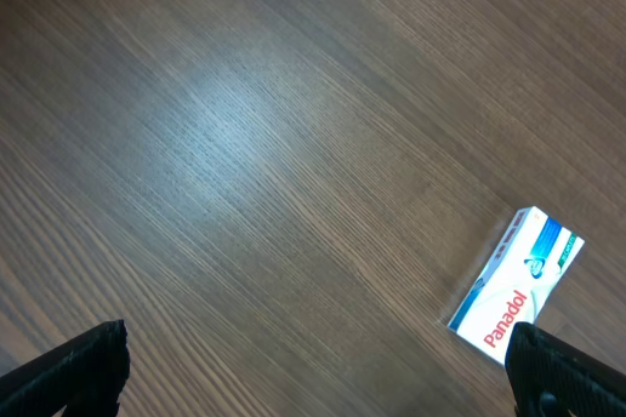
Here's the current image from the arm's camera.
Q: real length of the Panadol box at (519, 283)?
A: It's 120 millimetres long.
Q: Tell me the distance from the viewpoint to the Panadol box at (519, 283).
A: About 303 millimetres.
